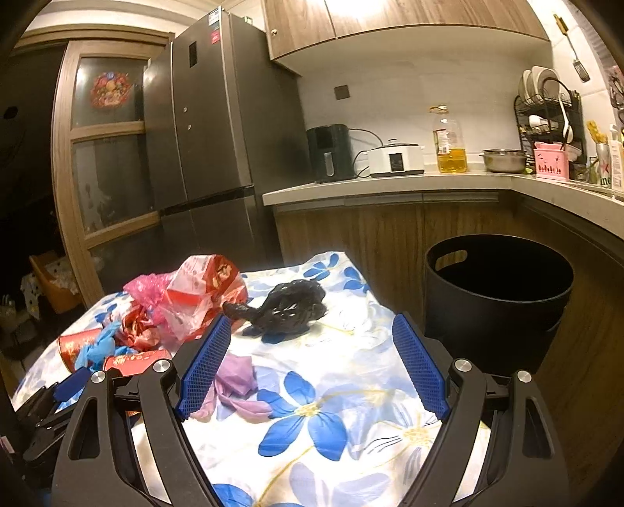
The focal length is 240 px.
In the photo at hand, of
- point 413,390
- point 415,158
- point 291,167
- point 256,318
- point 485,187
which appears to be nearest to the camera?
point 413,390

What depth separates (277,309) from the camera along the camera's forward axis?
0.292 meters

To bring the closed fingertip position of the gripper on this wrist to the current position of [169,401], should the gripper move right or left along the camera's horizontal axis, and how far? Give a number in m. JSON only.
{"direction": "left", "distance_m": 0.044}

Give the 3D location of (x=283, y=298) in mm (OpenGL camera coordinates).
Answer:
(-33, -53, -295)

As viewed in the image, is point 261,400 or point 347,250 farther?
point 347,250

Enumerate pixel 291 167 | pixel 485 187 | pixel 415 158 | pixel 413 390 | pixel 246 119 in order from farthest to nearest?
pixel 291 167 > pixel 415 158 > pixel 246 119 > pixel 485 187 > pixel 413 390

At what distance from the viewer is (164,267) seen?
4.380 ft

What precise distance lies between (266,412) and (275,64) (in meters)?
1.466

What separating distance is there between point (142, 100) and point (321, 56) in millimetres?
1159

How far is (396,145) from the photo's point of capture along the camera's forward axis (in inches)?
37.36

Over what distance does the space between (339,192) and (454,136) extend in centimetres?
65.5

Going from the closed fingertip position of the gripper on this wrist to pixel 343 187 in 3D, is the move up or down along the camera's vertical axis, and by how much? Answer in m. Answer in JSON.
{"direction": "up", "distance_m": 0.287}

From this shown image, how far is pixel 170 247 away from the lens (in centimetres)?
124.4

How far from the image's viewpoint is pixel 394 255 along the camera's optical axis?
872mm

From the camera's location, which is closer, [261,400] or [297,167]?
[261,400]

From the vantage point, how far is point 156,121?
96.5cm

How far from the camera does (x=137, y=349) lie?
0.246m

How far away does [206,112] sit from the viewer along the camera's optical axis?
2.691 ft

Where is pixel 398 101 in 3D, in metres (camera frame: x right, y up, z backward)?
(0.497, 0.866, -1.093)

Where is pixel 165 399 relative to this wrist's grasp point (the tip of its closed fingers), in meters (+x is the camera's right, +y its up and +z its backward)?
(-0.045, -0.007, 0.076)

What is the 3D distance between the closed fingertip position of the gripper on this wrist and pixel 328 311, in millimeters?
238

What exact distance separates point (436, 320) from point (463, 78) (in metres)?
1.426

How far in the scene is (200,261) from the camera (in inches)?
12.98

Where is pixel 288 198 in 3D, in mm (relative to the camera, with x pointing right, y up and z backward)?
(-88, 230, -957)

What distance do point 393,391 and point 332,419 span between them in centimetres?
6.2

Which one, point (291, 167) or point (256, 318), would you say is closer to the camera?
point (256, 318)
